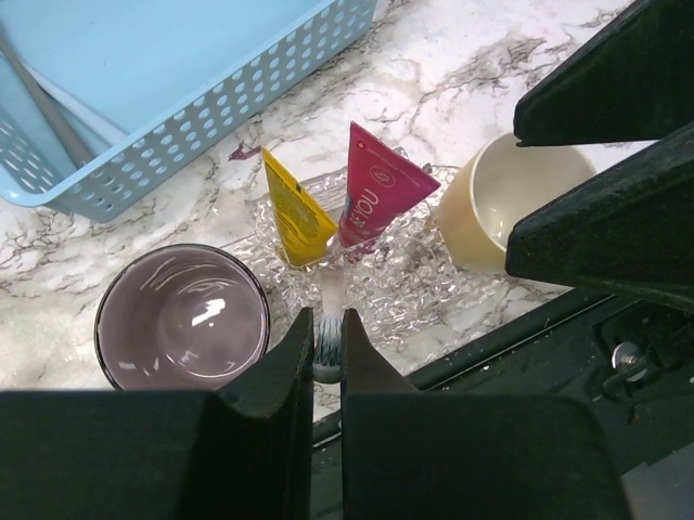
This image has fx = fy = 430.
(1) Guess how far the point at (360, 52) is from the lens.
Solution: 14.0 inches
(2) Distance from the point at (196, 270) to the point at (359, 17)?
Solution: 8.8 inches
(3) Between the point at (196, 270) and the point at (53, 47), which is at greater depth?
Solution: the point at (53, 47)
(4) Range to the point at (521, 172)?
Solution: 11.0 inches
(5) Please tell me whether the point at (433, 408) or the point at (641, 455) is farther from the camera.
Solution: the point at (641, 455)
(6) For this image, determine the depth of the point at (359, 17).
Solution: 12.6 inches
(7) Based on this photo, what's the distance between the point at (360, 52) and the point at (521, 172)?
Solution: 6.9 inches
